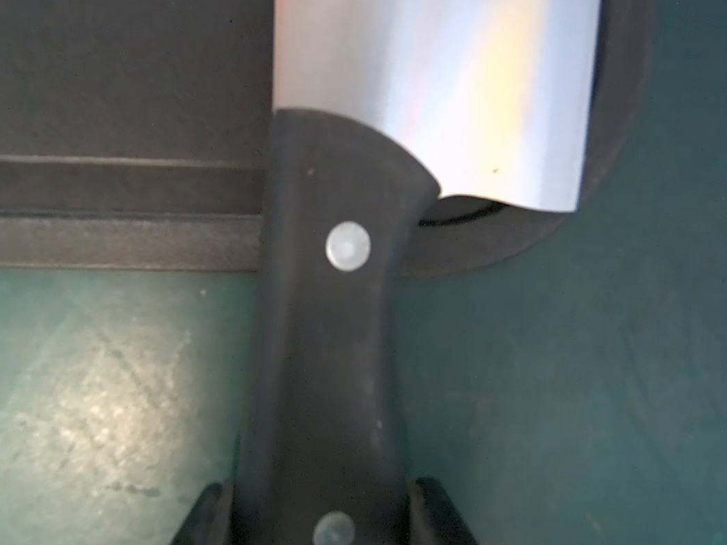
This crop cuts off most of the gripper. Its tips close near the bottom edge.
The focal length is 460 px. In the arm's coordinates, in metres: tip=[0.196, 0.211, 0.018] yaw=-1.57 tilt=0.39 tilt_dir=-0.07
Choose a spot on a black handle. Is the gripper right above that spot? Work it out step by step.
Black handle: pixel (322, 438)
Where the gripper would land: (327, 533)
Gap right in the image: about -0.003 m
Gap up in the image: about 0.027 m
Image right, in the arm's axes = (cos(yaw), sin(yaw)) = (cos(-1.57), sin(-1.57)) = (0.001, -1.000)
Image up, in the arm's axes = (-sin(yaw), cos(yaw)) = (1.000, 0.001)
Move = gap right * image right + gap up * image up = -0.003 * (0.001, -1.000) + 0.027 * (1.000, 0.001) = (0.027, 0.003) m
Target = tip + move = (0.196, 0.211) + (0.027, 0.003) = (0.223, 0.214) m
Distance to move = sqrt(0.027^2 + 0.003^2) = 0.027 m
Lined up (within 0.02 m)? 0.027 >= 0.02, so no
